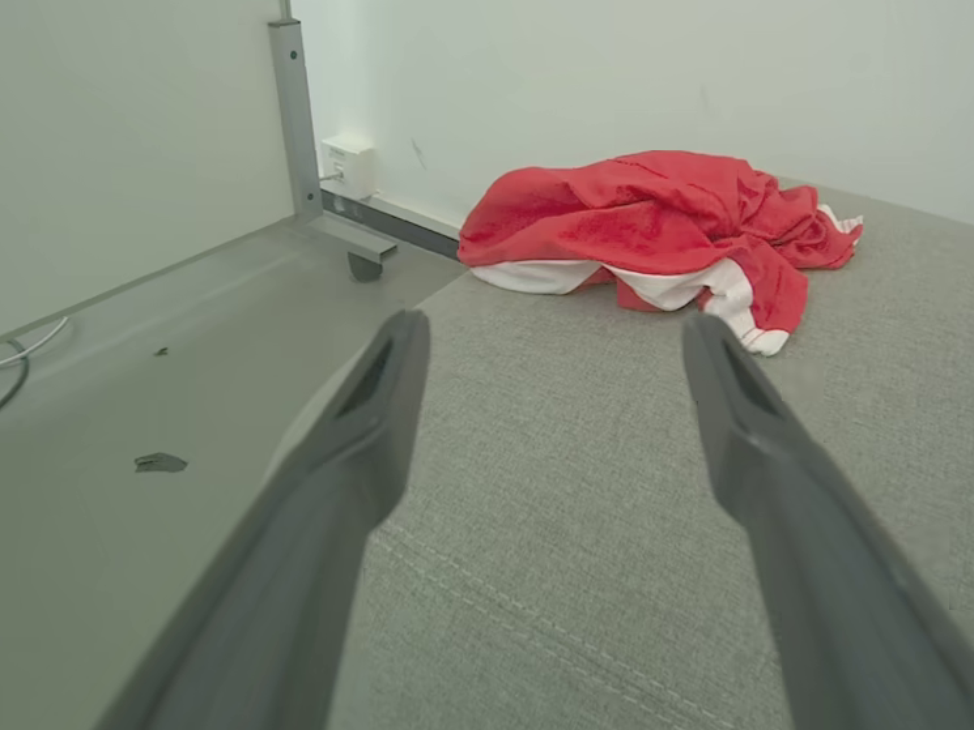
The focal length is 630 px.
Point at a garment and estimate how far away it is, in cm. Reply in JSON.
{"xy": [655, 229], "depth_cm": 37.0}
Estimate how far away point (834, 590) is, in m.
0.061
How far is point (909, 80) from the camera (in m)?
0.646
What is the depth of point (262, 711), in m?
0.056
